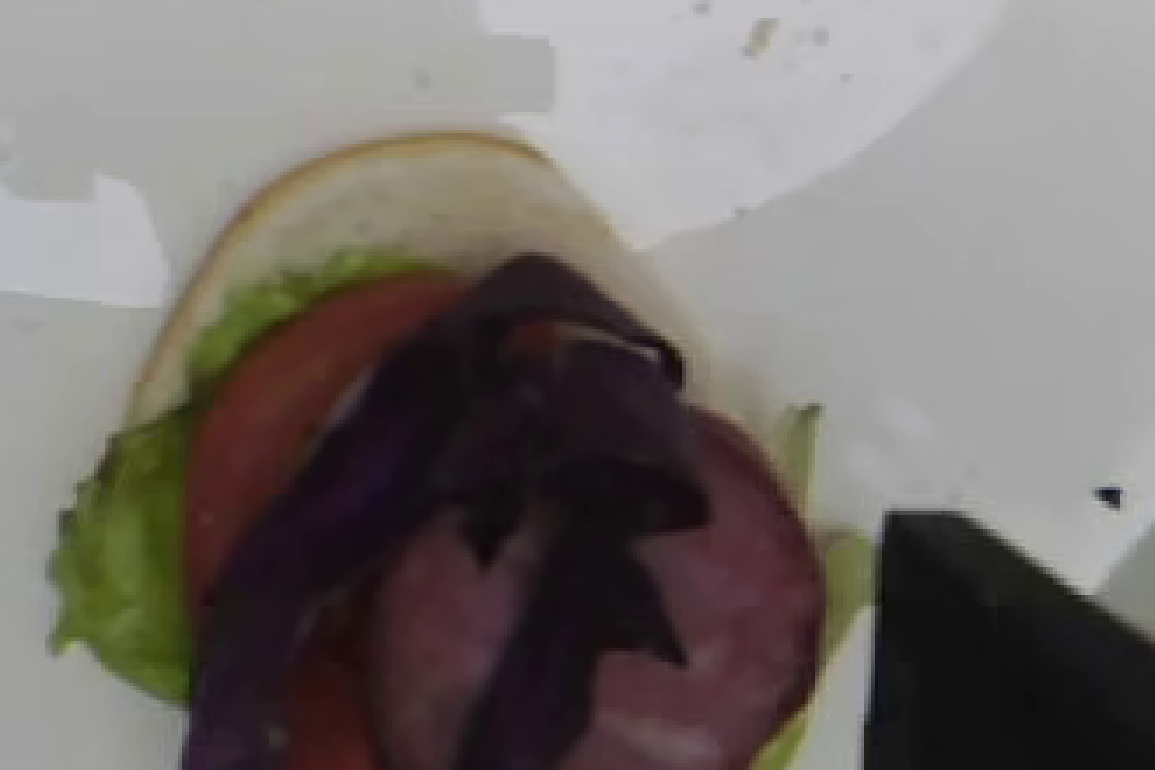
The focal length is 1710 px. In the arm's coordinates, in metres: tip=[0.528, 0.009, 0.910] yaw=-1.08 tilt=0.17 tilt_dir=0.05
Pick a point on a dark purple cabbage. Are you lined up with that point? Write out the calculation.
Dark purple cabbage: at (565, 432)
Going straight down, the gripper lands at: (332, 299)
Offset right in the picture ≈ 0.024 m
Offset up in the picture ≈ -0.007 m
Picture right, in the arm's axes = (cos(yaw), sin(yaw)) = (cos(-1.08), sin(-1.08)) = (0.471, -0.882)
Picture up, in the arm's axes = (-sin(yaw), cos(yaw)) = (0.882, 0.471)
Move = offset right × picture right + offset up × picture up = 0.024 × (0.471, -0.882) + (-0.007) × (0.882, 0.471) = (0.005, -0.024) m
Target = tip + move = (0.528, 0.009) + (0.005, -0.024) = (0.533, -0.015) m
Distance to move = √(0.005² + (-0.024)²) = 0.025 m
Lined up (within 0.02 m)? 0.025 ≥ 0.02, so no
